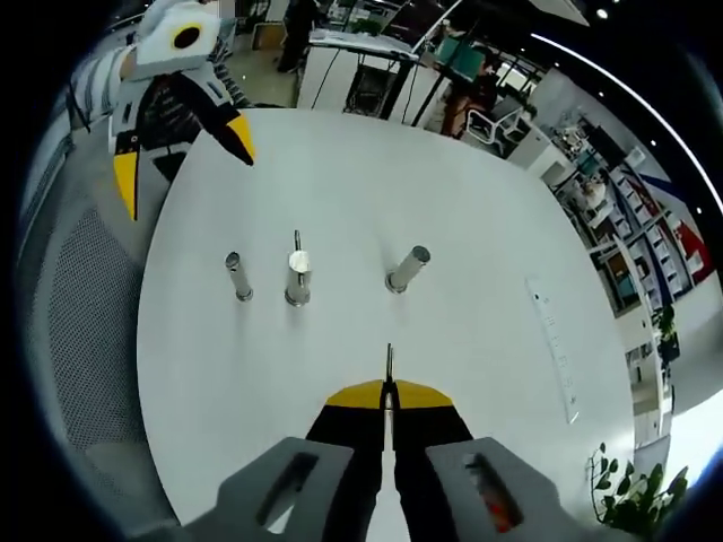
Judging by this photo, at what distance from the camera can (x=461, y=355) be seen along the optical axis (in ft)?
0.846

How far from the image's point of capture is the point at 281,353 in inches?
7.69

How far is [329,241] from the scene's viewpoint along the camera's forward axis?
27.0cm

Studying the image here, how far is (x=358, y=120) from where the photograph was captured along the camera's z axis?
1.454 ft

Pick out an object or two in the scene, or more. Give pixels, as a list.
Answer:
- held cotter pin [390, 364]

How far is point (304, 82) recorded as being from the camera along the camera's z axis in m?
1.391

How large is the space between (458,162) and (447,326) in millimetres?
415

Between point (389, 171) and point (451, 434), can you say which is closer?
point (451, 434)

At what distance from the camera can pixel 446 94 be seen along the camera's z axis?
166.7 centimetres

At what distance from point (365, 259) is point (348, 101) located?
2337 mm

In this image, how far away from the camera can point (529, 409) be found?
0.251m

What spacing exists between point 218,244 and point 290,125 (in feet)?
0.930

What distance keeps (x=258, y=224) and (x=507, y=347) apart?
1.177ft

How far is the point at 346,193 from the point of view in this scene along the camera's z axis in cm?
31.7

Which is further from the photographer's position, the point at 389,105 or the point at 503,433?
the point at 389,105

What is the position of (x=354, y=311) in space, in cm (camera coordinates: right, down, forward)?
(-2.3, 3.5, 24.0)

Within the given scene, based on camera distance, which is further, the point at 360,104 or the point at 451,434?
the point at 360,104

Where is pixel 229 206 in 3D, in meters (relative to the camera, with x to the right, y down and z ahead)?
(-0.180, -0.086, 0.245)
